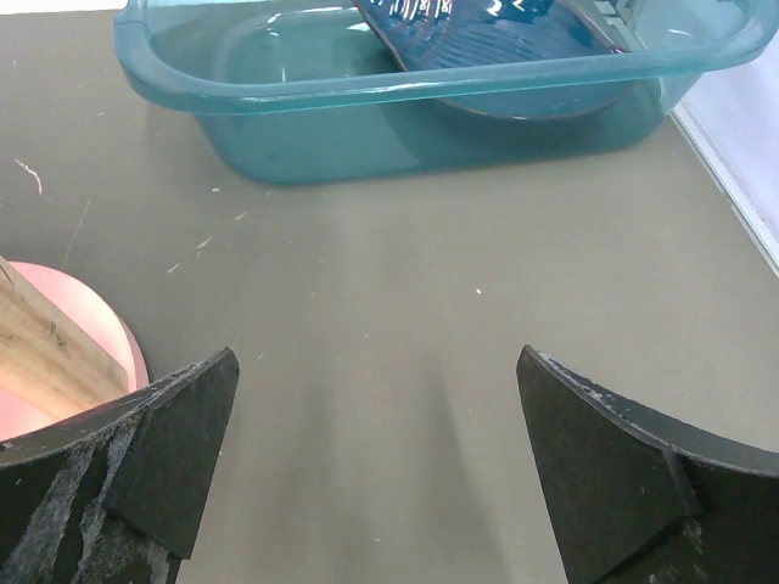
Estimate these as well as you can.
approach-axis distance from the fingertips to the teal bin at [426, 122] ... 162 mm.
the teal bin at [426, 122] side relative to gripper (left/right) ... Right.
